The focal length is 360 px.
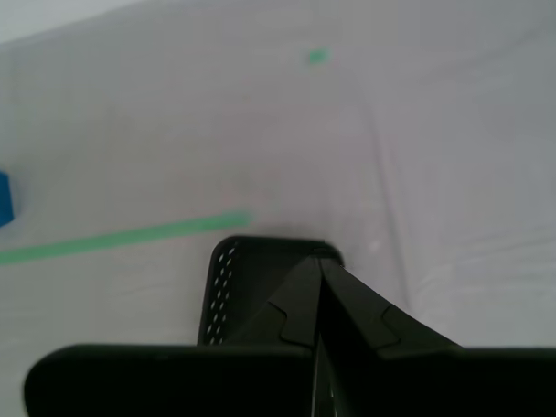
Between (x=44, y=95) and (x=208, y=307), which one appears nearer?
(x=208, y=307)

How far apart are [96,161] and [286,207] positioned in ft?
0.943

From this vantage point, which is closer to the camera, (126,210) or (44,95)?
(126,210)

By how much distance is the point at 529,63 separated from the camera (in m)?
0.400

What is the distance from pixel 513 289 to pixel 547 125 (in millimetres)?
186

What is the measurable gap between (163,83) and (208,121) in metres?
0.103

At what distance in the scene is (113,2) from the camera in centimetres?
56.7

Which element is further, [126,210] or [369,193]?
[126,210]

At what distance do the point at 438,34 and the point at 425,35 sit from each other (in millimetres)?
15

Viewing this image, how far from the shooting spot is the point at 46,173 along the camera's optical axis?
519 millimetres

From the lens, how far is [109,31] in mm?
568

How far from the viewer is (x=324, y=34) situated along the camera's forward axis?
47.1 cm

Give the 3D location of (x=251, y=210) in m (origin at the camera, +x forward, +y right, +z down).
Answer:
(0.430, -0.032, 0.003)

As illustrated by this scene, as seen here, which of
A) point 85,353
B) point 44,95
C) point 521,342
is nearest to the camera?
point 85,353

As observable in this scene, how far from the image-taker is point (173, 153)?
47.7 cm

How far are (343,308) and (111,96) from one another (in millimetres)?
559

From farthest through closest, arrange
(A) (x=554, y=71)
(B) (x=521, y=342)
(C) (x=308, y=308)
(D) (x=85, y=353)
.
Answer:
(A) (x=554, y=71), (B) (x=521, y=342), (C) (x=308, y=308), (D) (x=85, y=353)

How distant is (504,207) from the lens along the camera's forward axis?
1.206ft

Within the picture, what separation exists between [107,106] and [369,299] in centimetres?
55.3

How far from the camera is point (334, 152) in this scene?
0.426m

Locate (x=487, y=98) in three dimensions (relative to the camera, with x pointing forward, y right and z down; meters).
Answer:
(0.401, 0.243, -0.128)

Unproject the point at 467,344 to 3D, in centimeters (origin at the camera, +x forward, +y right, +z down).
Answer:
(34.1, 18.7, 13.4)

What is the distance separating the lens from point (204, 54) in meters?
0.510
